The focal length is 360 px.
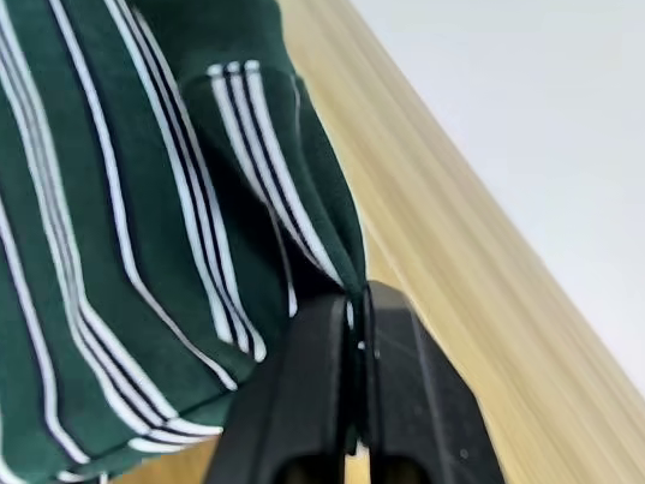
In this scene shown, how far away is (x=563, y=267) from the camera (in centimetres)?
58.3

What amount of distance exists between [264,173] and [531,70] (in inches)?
26.53

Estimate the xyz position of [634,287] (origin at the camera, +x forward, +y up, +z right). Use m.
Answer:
(0.525, -0.067, 0.454)

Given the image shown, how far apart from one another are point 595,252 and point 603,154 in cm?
14.7

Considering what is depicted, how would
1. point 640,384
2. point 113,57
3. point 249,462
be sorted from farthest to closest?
point 640,384 > point 113,57 > point 249,462

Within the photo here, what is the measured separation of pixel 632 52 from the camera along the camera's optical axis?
51.9 cm

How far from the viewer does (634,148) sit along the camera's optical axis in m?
0.524

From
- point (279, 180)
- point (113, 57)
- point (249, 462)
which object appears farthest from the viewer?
point (113, 57)

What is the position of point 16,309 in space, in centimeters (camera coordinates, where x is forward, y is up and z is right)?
(10.8, -2.0, -9.2)

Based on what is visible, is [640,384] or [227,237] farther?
[640,384]

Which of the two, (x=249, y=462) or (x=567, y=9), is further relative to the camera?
(x=567, y=9)

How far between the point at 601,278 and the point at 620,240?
60 millimetres

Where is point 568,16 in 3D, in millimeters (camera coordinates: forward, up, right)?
(568, 340, 371)

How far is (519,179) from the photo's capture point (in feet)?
2.037

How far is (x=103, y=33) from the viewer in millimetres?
129

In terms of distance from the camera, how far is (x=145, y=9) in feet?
0.406

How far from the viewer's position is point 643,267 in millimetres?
519

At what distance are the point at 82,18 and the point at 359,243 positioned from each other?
4.97 inches

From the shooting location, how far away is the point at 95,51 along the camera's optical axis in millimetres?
129

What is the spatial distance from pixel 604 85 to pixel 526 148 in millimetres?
126

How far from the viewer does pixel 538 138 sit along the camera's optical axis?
0.602 m

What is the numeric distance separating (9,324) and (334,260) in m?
0.099

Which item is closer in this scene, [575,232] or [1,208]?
[1,208]
